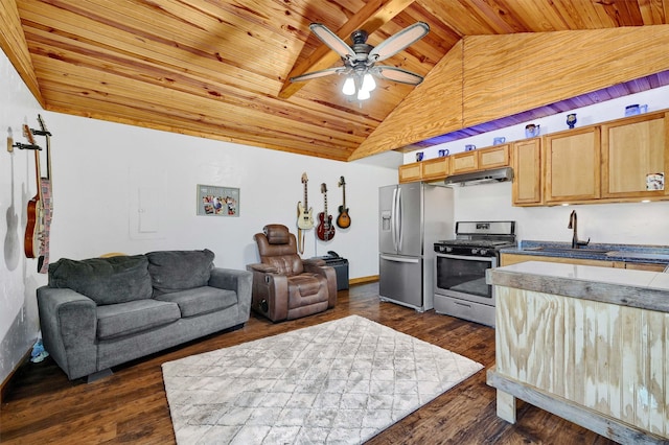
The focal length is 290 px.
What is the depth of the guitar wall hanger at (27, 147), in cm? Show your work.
Opposite edges: (12, 144), (42, 149)
Real size ≈ 21.6 cm
Apparent size = √((42 − 12)² + (149 − 144)²) = 30 px
Distance from the camera = focal length × real size ÷ apparent size = 290 × 21.6 ÷ 30 = 208.8 cm
